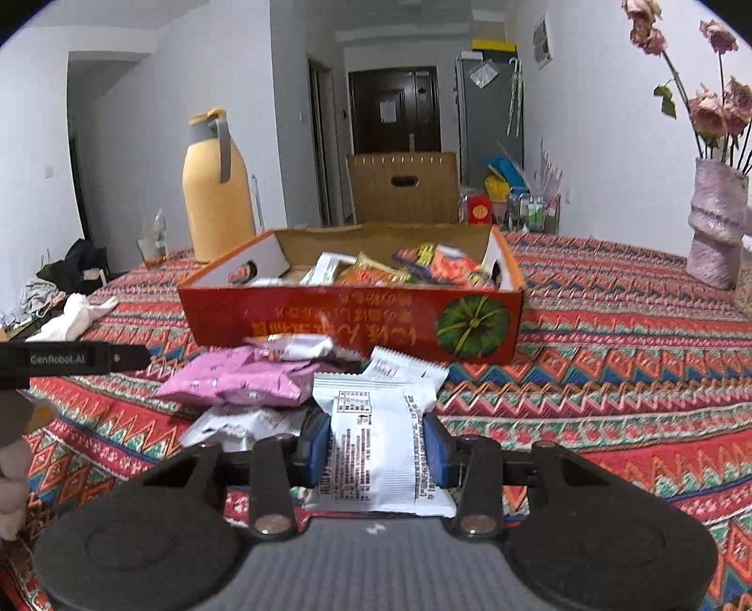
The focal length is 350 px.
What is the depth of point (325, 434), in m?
0.121
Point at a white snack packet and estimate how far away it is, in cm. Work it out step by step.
Position in the image: (387, 364)
Endpoints: (371, 360), (445, 379)
Size in pixels = √((445 − 371)² + (379 − 360)²) = 76 px
Actual size ≈ 5.9 cm
Distance = focal length × actual size / size in pixels = 350 × 5.9 / 76 = 27.2 cm
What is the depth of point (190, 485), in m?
0.066
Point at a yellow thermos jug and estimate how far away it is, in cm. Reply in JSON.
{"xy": [215, 176], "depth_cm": 55.1}
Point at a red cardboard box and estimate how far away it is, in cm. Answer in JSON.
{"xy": [434, 323], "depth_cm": 27.3}
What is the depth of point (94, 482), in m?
0.179
